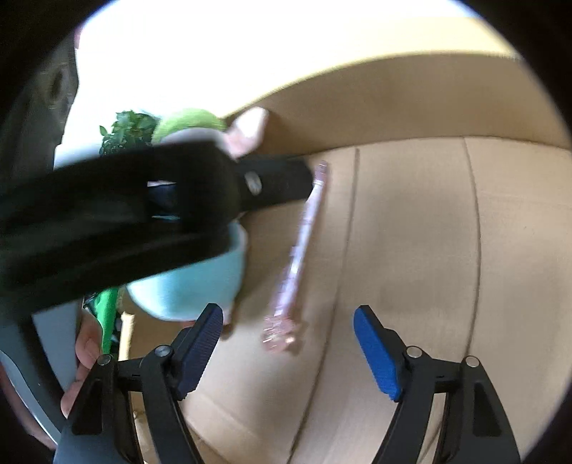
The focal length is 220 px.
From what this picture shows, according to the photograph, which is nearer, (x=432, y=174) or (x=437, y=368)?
(x=437, y=368)

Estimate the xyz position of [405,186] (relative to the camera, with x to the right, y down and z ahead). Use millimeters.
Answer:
(81, -41, 132)

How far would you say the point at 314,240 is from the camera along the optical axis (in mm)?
161

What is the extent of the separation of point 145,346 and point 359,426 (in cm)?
18.2

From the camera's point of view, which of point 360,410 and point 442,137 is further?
point 442,137

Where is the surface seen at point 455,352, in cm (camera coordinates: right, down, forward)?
(9.2, 5.8, 8.3)

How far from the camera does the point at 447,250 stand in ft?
0.34

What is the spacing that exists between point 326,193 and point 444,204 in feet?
0.30

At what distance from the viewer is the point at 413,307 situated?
108mm

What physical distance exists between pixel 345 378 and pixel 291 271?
0.282 feet

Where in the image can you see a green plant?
(125, 131)

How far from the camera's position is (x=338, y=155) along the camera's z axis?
0.17m

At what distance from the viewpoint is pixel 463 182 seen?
106 mm

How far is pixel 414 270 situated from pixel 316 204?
9.1 cm

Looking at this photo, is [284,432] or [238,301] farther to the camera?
[238,301]

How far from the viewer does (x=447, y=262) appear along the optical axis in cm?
10.3

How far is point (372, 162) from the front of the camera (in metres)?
0.15

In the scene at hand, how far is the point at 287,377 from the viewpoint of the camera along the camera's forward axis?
5.42 inches
